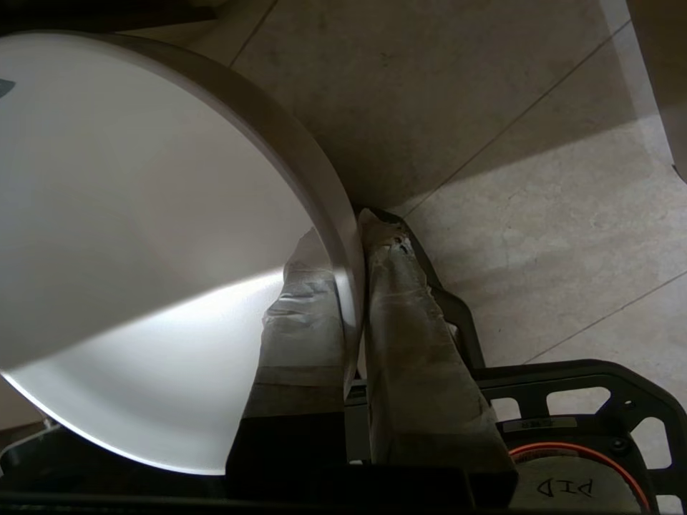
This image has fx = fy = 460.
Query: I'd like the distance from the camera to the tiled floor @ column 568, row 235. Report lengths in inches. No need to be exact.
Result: 27 in
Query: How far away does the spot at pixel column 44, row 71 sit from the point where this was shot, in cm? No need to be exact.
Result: 8 cm
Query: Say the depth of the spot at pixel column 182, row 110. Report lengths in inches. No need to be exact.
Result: 4 in
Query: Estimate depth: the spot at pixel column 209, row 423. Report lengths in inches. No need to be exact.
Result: 5 in
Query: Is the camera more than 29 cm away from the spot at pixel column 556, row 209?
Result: yes
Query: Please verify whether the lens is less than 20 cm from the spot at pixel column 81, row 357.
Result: yes
